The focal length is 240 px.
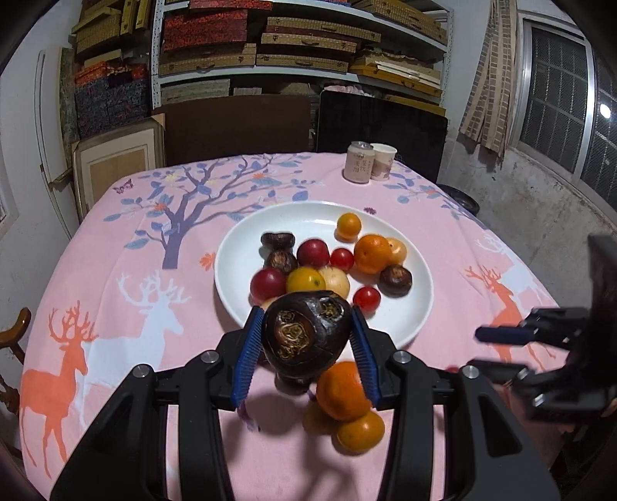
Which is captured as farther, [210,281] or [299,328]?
[210,281]

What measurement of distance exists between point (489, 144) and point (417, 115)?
0.514 m

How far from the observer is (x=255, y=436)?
0.487ft

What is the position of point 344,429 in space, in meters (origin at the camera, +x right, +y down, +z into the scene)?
(0.029, 0.129, 0.139)

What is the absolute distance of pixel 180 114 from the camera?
982 millimetres

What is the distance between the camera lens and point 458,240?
375 millimetres

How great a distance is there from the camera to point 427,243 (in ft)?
1.218

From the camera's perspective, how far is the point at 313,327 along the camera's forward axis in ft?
0.336

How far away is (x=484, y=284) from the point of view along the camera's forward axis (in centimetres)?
28.7

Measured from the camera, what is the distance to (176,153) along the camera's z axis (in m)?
1.082

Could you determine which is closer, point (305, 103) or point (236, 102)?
point (236, 102)

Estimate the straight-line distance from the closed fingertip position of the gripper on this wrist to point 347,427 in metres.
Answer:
0.099

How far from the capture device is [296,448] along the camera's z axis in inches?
5.65

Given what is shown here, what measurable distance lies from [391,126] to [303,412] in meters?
1.530

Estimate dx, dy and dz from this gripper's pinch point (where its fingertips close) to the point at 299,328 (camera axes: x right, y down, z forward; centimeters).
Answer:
(-0.2, -0.1, -2.6)

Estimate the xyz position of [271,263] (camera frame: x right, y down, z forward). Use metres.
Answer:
(-0.038, 0.011, 0.263)

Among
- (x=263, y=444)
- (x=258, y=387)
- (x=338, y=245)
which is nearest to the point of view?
(x=263, y=444)

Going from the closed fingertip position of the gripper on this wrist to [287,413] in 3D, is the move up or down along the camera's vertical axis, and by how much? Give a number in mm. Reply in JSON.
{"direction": "down", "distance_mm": 100}

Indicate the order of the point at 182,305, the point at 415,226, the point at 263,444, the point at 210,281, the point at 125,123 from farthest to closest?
1. the point at 125,123
2. the point at 415,226
3. the point at 210,281
4. the point at 182,305
5. the point at 263,444

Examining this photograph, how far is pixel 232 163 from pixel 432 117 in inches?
57.83

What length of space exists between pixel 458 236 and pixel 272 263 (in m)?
0.353

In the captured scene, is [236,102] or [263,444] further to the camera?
[236,102]

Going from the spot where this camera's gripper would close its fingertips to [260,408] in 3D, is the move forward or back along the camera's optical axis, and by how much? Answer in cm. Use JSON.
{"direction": "forward", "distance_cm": 3.8}

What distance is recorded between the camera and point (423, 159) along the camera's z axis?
4.786ft

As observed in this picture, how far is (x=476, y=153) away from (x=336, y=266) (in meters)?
1.652

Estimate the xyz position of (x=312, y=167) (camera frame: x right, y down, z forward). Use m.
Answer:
(0.018, -0.218, 0.571)

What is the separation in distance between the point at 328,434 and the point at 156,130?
1387mm
